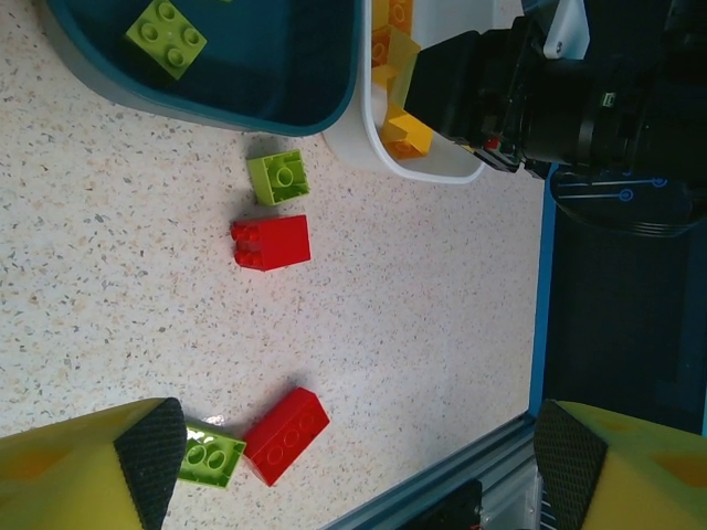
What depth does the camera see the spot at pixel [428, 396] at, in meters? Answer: I'd say 0.463 meters.
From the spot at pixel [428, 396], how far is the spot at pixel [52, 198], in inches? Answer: 15.1 inches or so.
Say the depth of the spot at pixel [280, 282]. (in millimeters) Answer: Roughly 319 millimeters from the viewpoint.
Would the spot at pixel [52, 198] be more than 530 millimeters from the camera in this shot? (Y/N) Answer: N
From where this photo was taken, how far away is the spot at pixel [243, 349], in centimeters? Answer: Its depth is about 30.2 centimeters.
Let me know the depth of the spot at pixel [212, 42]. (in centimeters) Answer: It's about 26.7 centimeters away.
